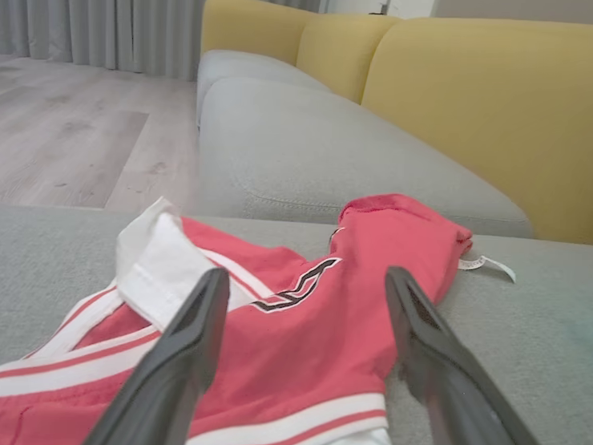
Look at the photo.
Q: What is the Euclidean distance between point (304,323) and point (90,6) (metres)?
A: 3.611 m.
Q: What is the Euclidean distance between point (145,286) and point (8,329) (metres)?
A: 0.074 m.
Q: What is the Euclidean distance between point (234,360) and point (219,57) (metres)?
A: 2.175 m.
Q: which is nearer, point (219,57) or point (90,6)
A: Point (219,57).
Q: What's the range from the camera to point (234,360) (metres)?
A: 0.179 m.
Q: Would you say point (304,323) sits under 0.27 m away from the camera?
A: Yes.
